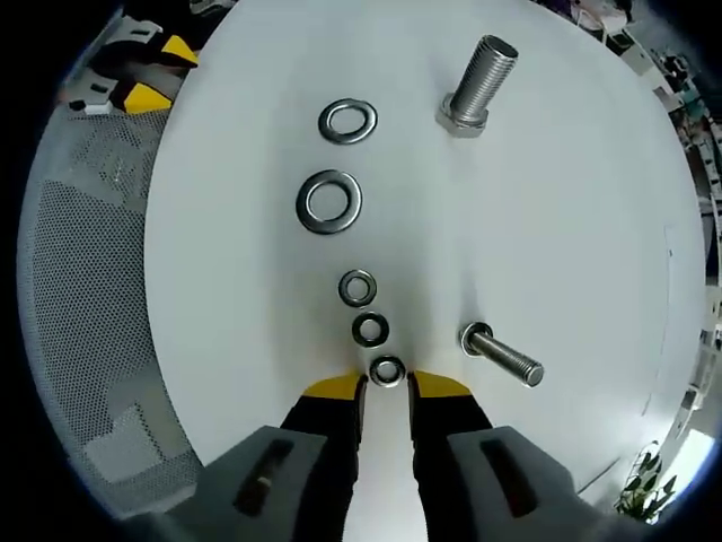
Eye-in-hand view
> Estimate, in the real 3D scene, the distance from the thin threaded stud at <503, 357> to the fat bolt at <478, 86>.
It's about 13 centimetres.
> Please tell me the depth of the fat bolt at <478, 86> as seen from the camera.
It's about 8 centimetres away.
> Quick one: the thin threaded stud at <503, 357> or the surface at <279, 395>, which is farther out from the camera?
The surface at <279, 395>.
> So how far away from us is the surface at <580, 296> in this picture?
It's 12 centimetres away.
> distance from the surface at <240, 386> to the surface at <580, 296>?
approx 24 centimetres
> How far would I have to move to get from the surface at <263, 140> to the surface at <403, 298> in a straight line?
~13 centimetres
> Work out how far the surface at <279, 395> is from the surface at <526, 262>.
roughly 17 centimetres
